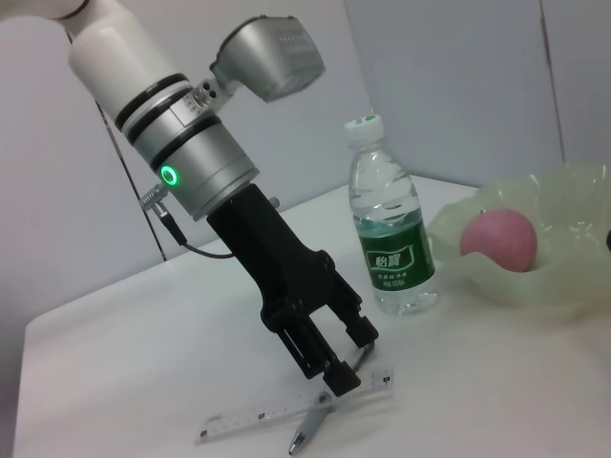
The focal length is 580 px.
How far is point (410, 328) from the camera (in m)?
0.505
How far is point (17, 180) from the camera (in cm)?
78.6
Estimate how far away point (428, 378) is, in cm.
43.6
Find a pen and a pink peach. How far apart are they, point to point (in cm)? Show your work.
Pen: at (320, 418), depth ≈ 41.8 cm
Pink peach: at (496, 239), depth ≈ 50.8 cm
Difference in the image plane ≈ 20.1 cm
Depth difference = 50.8 - 41.8 = 9.0 cm
Distance = √(difference in the image plane² + depth difference²) = √(20.1² + 9.0²) = 22.0 cm
